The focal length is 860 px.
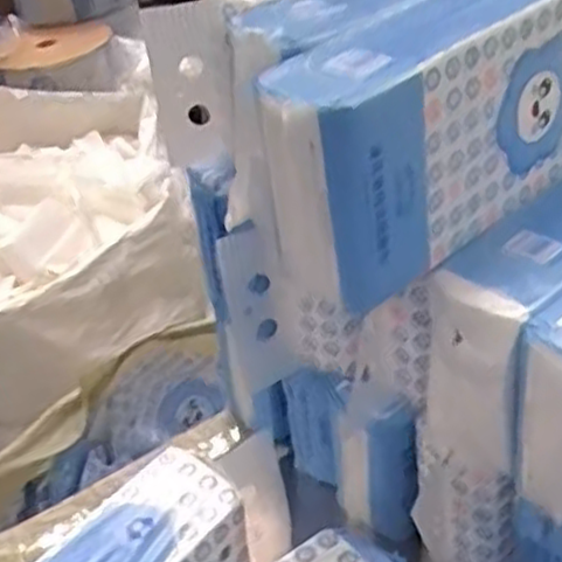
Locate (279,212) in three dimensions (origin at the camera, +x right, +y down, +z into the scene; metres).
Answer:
(-0.001, -0.046, 0.579)

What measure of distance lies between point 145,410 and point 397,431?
49.3 centimetres

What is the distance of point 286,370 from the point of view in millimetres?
769

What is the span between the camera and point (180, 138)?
2.436 feet

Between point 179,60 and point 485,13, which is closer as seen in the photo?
point 485,13

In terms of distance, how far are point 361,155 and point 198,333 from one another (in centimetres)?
68.5

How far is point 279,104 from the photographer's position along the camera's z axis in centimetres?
50.1

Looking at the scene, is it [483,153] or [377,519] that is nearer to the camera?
[483,153]

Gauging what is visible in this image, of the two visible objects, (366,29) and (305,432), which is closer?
(366,29)

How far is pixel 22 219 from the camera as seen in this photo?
1.663 m

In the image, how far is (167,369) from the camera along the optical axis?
3.791 ft

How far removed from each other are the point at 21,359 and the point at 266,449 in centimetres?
82.8

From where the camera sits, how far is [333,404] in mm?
777

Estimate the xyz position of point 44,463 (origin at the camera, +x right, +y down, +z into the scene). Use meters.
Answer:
(-0.292, 0.225, 1.076)

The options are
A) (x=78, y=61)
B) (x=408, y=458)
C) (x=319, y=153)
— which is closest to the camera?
(x=319, y=153)

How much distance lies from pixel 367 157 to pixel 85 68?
202.8cm

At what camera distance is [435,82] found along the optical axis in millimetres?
534

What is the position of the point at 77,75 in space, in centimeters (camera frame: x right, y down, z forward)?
(-56.6, -57.3, 239.5)

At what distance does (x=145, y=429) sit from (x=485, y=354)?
0.650 metres

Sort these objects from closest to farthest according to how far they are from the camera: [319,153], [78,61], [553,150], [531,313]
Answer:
[319,153]
[531,313]
[553,150]
[78,61]

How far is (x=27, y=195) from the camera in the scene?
181.2 centimetres

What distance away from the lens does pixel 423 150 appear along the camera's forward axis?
0.554 m

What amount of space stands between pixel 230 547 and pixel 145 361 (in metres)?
0.493
